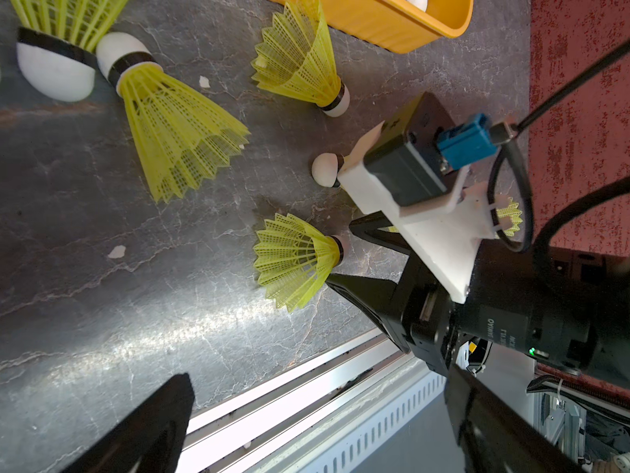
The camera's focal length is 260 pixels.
Comparing the spot at (182, 314) and the spot at (393, 182), the smaller distance from the camera belongs to the spot at (393, 182).
Along the optical axis, the spot at (386, 451) is offset behind the spot at (290, 274) by 9.2 cm.
The estimated depth of the spot at (52, 143) from the camera is 14.0 cm.
The spot at (235, 406) is at a depth of 20.5 cm.
The estimated depth of the spot at (93, 158) from the camera is 15.0 cm.
